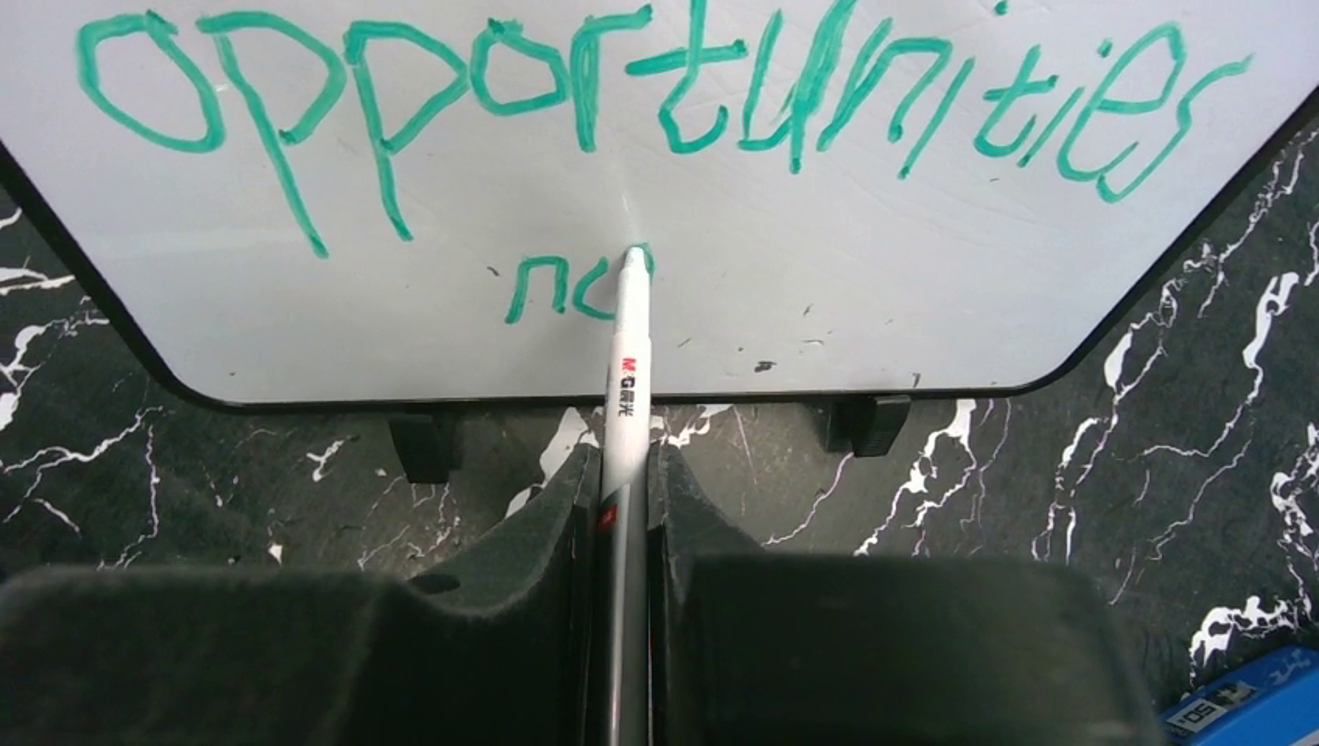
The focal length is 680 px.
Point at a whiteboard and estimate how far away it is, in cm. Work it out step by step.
Location: (904, 177)
Edge pixels: (48, 202), (1206, 202)
Apparent size = 1206 - 48 = 1158 px
Actual size ≈ 28.4 cm
Distance = focal length * actual size / apparent size = 680 * 28.4 / 1158 = 16.7 cm
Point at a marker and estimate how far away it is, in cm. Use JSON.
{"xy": [619, 628], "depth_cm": 10.8}
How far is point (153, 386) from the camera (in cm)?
22.5
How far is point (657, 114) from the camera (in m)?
0.145
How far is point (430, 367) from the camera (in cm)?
20.2
